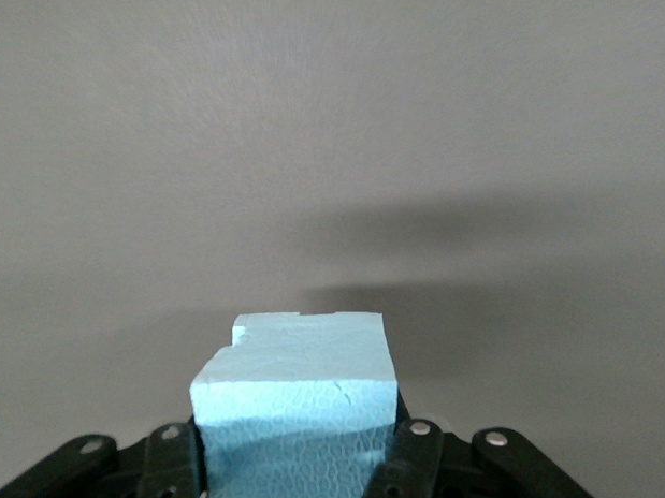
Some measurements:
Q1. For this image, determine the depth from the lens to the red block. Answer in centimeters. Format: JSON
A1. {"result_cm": null}

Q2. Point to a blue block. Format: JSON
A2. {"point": [298, 406]}

